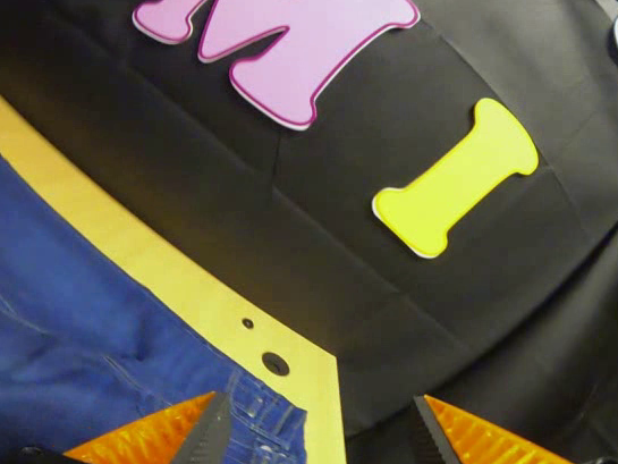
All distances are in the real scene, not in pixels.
Please give distance of point (x=617, y=213) from point (x=489, y=337).

42.5 centimeters

What distance is point (x=483, y=326) from the camera at?

63.7 centimeters

quick q: point (x=489, y=337) farther from cam than point (x=567, y=35)? Yes or no?

yes

How far is point (x=36, y=154) from where the picture was taken?

47.6 centimeters

How much distance separates the camera from point (x=274, y=312)?

62.4 centimeters

How far into the scene is point (x=617, y=213), counting from the camera?

57.5 centimeters

How far away does point (x=213, y=249) sit from the point where this was shot?

57.3 centimeters

I'd like to know the distance between point (x=213, y=249) and point (x=274, y=312).

16.8 centimeters

